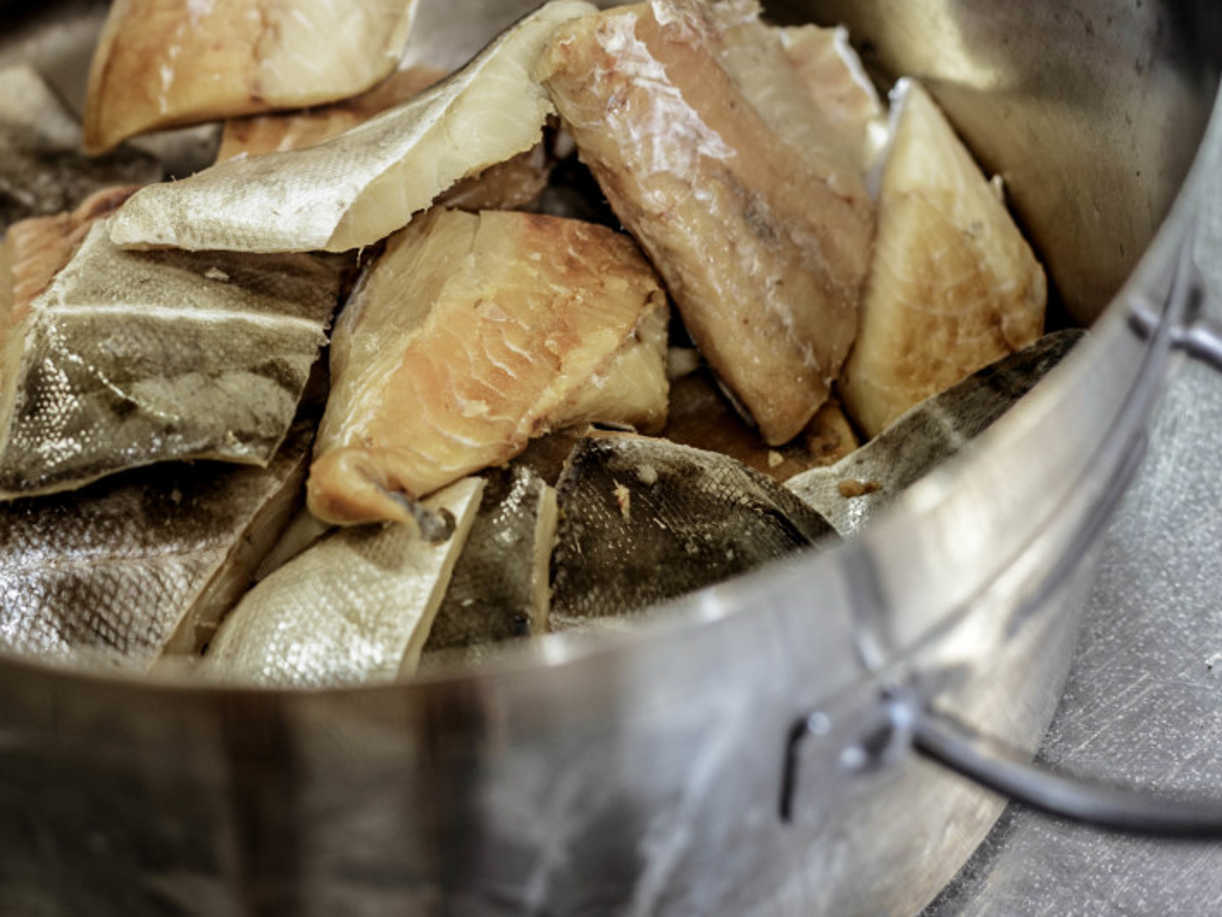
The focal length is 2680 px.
Need depth of the pile of fish pieces from the camera.
A: 17 centimeters B: 32 centimeters C: 63 centimeters
C: 63 centimeters

Please give distance of the pale fish fillet at pixel [361, 162] from the pile of fish pieces at pixel [369, 297].
A: 5 centimeters B: 3 centimeters
B: 3 centimeters

how big is the pale fish fillet at pixel [361, 162] lengthwise
A: 12 centimeters B: 7 centimeters C: 21 centimeters D: 37 centimeters
A: 12 centimeters

What depth would a depth sensor at the camera report for the browned fish fillet at pixel [723, 192]?
A: 106 centimeters B: 63 centimeters C: 22 centimeters D: 38 centimeters
B: 63 centimeters

